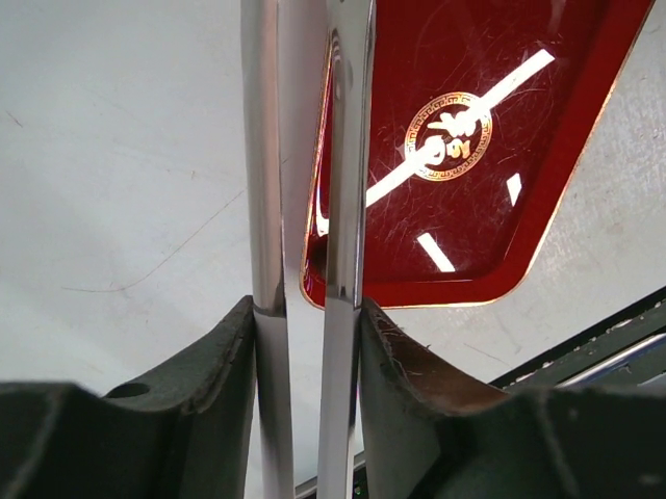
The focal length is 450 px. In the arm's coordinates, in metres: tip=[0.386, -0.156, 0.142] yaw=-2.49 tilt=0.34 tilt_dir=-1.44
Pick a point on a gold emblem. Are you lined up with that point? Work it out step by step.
Gold emblem: at (451, 135)
Going straight down, the gripper lands at: (270, 156)
Gap right in the picture ≈ 0.110 m
Gap up in the picture ≈ 0.006 m
Picture right, in the arm's axes = (cos(yaw), sin(yaw)) = (cos(-2.49), sin(-2.49)) = (-0.795, -0.606)
Picture up, in the arm's axes = (-sin(yaw), cos(yaw)) = (0.606, -0.795)
Move = gap right × picture right + gap up × picture up = 0.110 × (-0.795, -0.606) + 0.006 × (0.606, -0.795) = (-0.084, -0.071) m
Target = tip + move = (0.386, -0.156) + (-0.084, -0.071) = (0.302, -0.227) m
Length of the move = √((-0.084)² + (-0.071)²) = 0.110 m
Lined up (within 0.02 m)? 0.110 ≥ 0.02, so no
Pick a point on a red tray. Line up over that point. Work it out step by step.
Red tray: at (497, 70)
Going straight down, the gripper lands at: (270, 156)
Gap right in the picture ≈ 0.132 m
Gap up in the picture ≈ 0.043 m
Picture right, in the arm's axes = (cos(yaw), sin(yaw)) = (cos(-2.49), sin(-2.49)) = (-0.795, -0.606)
Picture up, in the arm's axes = (-sin(yaw), cos(yaw)) = (0.606, -0.795)
Move = gap right × picture right + gap up × picture up = 0.132 × (-0.795, -0.606) + 0.043 × (0.606, -0.795) = (-0.079, -0.114) m
Target = tip + move = (0.386, -0.156) + (-0.079, -0.114) = (0.307, -0.270) m
Length of the move = √((-0.079)² + (-0.114)²) = 0.139 m
Lined up to begin with (within 0.02 m)? 0.139 ≥ 0.02, so no
